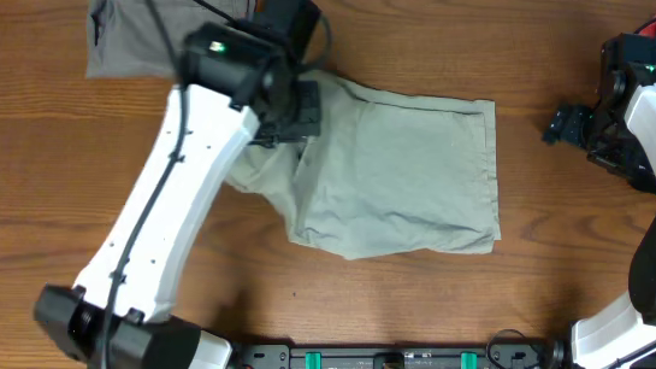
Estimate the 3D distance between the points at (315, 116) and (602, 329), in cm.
40.0
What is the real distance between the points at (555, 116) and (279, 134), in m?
0.439
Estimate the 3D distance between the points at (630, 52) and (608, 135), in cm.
10.9
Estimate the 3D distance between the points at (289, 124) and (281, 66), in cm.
15.2
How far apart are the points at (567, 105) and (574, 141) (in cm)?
6.8
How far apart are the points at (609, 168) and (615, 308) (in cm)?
26.4
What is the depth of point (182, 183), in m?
0.420
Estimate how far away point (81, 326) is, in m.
0.446
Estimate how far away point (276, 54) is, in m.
0.457
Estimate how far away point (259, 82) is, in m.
0.442
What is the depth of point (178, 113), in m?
0.435
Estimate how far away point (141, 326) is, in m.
0.388
